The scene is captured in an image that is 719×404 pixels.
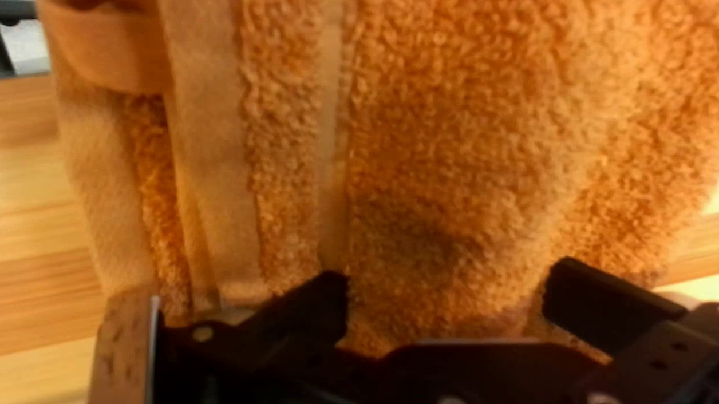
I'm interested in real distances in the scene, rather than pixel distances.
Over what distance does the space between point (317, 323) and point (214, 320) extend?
26 mm

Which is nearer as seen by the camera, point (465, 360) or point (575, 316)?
point (465, 360)

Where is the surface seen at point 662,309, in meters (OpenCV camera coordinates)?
(0.079, 0.028, 0.109)

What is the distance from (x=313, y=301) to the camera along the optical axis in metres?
0.114

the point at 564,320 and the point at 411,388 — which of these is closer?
the point at 411,388

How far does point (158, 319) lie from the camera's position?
97 millimetres

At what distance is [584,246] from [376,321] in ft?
0.239

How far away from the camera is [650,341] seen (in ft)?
0.288

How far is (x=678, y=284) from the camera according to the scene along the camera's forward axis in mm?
162

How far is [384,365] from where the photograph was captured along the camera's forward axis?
81 millimetres

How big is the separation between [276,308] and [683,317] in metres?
0.106

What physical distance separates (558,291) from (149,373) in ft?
0.396

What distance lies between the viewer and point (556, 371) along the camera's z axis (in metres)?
0.087

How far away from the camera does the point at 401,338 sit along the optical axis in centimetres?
13.7

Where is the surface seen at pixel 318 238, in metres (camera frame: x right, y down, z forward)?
(-0.012, 0.011, 0.123)

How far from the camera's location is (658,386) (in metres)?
0.075

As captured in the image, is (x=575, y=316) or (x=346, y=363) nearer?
(x=346, y=363)
